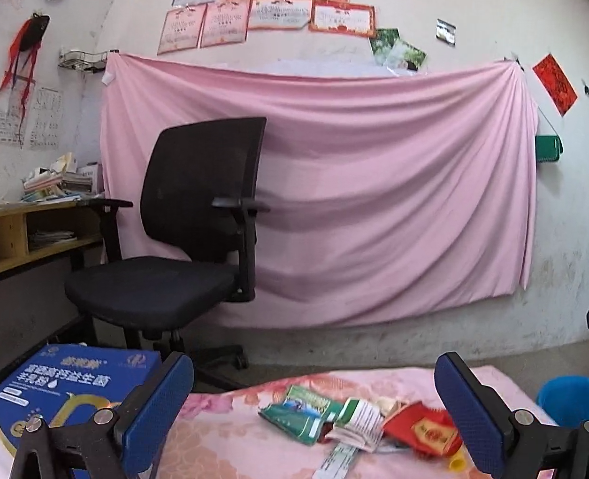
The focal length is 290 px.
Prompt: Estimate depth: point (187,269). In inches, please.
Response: 30.4 inches

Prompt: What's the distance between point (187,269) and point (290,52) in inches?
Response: 36.1 inches

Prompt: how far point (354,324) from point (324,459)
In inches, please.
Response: 35.7 inches

